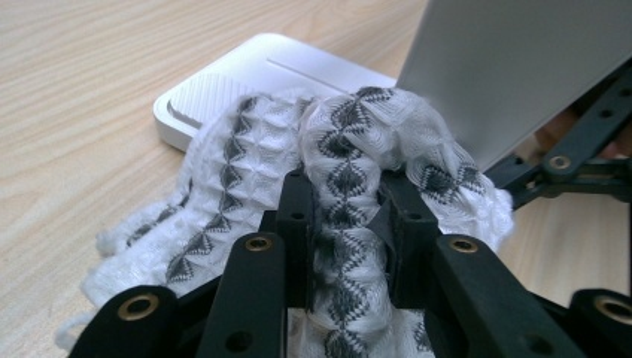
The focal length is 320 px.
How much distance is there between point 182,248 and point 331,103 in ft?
0.222

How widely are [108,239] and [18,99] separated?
12.5 cm

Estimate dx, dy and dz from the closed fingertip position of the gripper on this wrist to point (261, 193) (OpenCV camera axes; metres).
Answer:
(-0.029, -0.001, 0.001)

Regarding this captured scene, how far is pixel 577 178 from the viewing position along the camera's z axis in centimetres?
10.9

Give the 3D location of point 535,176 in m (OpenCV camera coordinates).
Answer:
(0.080, 0.000, 0.115)

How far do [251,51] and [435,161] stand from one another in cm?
14.9

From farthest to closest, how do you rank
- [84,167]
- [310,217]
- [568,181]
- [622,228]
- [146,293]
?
1. [622,228]
2. [84,167]
3. [568,181]
4. [310,217]
5. [146,293]

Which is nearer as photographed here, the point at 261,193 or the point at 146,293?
the point at 146,293

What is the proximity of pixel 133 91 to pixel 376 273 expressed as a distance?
175 mm

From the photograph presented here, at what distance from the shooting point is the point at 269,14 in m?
0.273

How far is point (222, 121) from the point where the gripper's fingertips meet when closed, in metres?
0.054

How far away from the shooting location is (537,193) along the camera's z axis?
4.56 inches

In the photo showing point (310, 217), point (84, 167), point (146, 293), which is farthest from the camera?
point (84, 167)

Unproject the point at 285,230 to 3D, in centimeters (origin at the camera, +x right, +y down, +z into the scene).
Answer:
(-0.7, 1.2, 7.7)

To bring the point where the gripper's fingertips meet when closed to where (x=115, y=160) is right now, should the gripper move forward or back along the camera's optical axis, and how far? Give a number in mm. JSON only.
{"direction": "forward", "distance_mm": 41}

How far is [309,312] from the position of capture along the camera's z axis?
0.281 ft

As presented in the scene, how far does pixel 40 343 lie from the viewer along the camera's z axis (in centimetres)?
10.3

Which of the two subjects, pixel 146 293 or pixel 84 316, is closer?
pixel 146 293

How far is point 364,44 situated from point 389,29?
4.4 centimetres

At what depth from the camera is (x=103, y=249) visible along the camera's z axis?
0.106 metres

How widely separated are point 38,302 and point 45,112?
0.340 ft

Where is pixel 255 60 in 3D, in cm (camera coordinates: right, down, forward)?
(-3.6, -7.2, 19.6)

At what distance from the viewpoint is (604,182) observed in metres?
0.107

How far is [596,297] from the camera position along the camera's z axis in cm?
5.9

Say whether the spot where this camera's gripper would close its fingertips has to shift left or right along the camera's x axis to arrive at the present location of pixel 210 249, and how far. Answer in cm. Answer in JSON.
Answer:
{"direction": "left", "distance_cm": 4.4}

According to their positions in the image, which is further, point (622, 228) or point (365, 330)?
point (622, 228)

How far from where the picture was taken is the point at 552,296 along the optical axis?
13.5 cm
